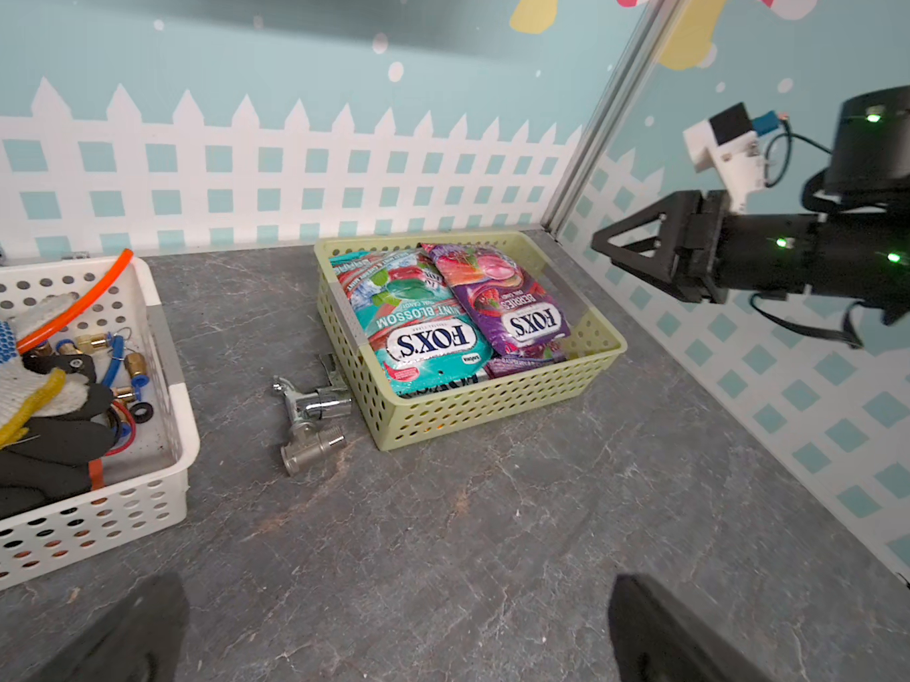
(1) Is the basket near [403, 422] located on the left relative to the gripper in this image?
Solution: No
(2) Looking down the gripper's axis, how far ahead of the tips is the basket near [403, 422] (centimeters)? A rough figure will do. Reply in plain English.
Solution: For the fingertips to be even with the basket near [403, 422], the arm must advance 26 centimeters.
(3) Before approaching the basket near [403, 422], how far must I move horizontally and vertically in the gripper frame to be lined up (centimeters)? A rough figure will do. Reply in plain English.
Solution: To line the gripper up with the basket near [403, 422] in its own frame, it should move 1 centimeter right and 14 centimeters down.
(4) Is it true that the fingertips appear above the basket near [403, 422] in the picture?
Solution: No.
